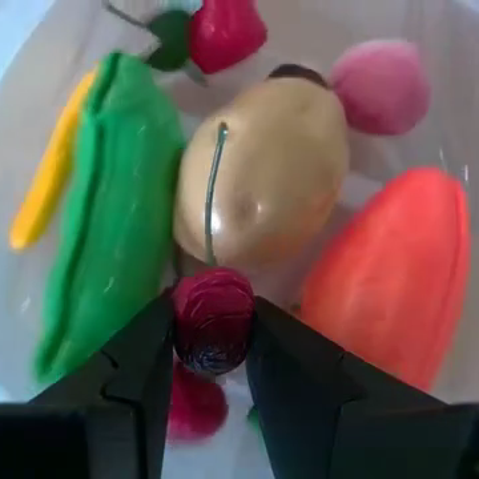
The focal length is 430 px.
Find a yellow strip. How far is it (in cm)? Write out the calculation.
Position in the image: (32, 218)
Edges: (19, 249), (97, 71)
Span in pixels = √((97 - 19)² + (249 - 71)²) = 194 px
Actual span ≈ 6.2 cm
Depth = focal length × actual span / span in pixels = 430 × 6.2 / 194 = 13.7 cm
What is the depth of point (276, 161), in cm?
11.4
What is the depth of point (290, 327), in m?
0.09
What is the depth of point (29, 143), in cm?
16.6
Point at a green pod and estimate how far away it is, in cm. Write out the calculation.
Position in the image: (115, 248)
Edges: (65, 214), (171, 235)
Span in pixels = √((171 - 65)² + (235 - 214)²) = 108 px
Actual span ≈ 3.1 cm
Depth = focal length × actual span / span in pixels = 430 × 3.1 / 108 = 12.3 cm
